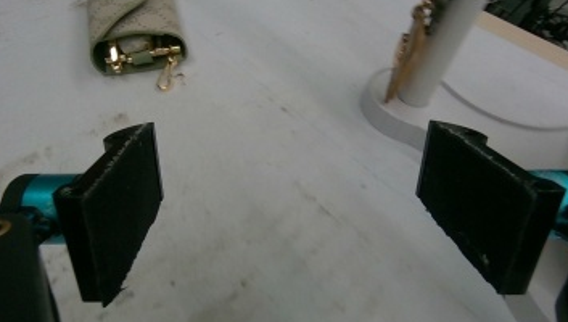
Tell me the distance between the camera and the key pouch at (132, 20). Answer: 8.6 inches, roughly.
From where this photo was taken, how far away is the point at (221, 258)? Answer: 6.2 inches, roughly.
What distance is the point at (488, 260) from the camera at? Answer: I'd say 3.3 inches.
